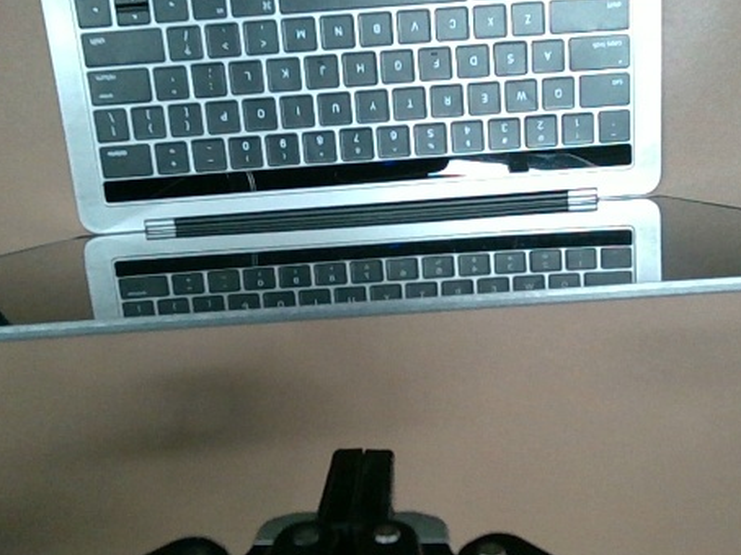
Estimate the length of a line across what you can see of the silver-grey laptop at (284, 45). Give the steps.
Real span ≈ 30.3 cm
Edges: (51, 45), (660, 45)
Apparent span = 660 - 51 = 609 px
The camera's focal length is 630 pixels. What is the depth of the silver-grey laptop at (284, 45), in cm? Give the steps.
Depth = focal length · real span / apparent span = 630 · 30.3 / 609 = 31.3 cm
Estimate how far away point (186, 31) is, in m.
0.309
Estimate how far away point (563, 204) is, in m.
0.331
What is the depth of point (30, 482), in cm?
36.0
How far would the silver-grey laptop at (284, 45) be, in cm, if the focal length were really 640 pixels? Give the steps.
Depth = focal length · real span / apparent span = 640 · 30.3 / 609 = 31.8 cm
